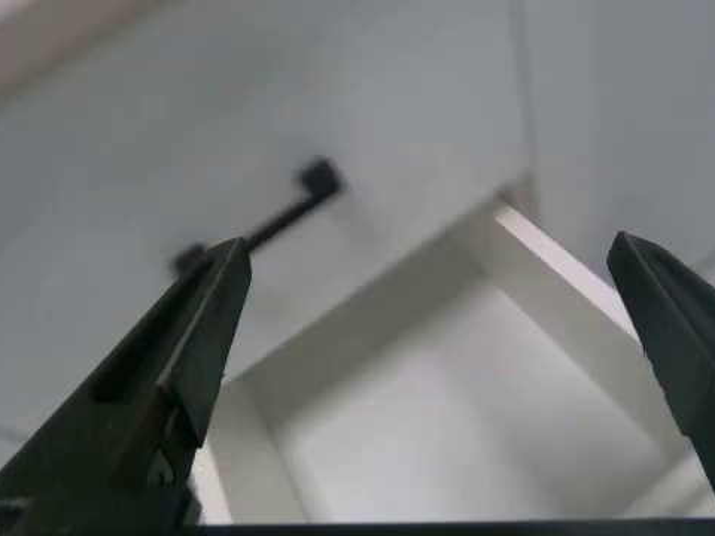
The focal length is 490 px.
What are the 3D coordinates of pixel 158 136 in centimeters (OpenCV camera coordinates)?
(-8.9, -5.9, 22.2)

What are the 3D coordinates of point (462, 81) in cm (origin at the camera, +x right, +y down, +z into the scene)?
(6.2, -11.2, 28.5)

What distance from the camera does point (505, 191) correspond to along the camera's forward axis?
370mm

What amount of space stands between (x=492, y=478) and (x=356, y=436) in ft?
0.424

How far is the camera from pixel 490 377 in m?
0.439

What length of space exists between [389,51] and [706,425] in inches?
8.83

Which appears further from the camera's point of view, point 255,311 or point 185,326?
point 255,311

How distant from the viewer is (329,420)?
46.8cm

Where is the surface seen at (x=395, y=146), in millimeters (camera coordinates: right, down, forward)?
(23, -73, 290)

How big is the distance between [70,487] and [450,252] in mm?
478

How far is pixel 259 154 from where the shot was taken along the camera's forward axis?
0.251 m

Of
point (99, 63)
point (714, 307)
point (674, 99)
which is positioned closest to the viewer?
point (714, 307)

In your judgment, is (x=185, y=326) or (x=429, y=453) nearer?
(x=185, y=326)

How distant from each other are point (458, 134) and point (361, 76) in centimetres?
8.7

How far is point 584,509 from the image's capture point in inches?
13.96

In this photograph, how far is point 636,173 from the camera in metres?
0.458

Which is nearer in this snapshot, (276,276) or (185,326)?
(185,326)

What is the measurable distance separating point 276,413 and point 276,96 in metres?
0.346

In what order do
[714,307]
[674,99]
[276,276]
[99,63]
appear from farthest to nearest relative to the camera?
[674,99] → [276,276] → [99,63] → [714,307]

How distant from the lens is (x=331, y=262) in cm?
32.3

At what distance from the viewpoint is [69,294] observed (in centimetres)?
24.9

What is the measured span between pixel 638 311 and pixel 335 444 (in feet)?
1.274

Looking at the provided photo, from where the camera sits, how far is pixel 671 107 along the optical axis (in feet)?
1.376
